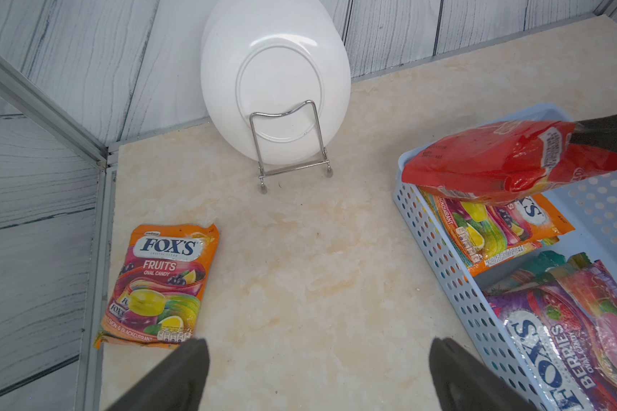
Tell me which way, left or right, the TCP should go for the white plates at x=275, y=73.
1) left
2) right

1)

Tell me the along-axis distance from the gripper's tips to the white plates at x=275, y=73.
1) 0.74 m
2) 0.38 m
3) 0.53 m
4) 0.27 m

4)

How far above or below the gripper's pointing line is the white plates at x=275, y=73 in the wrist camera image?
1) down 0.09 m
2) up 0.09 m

2)

